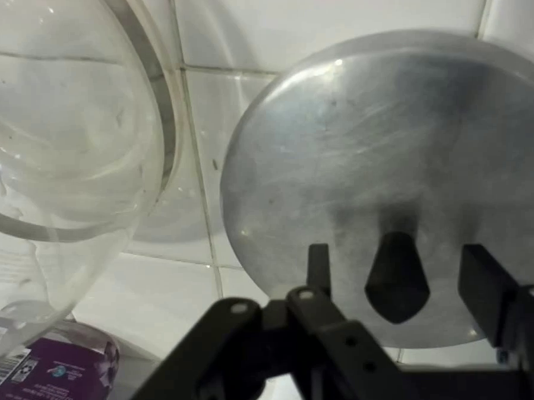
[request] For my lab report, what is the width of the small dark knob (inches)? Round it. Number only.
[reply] 1
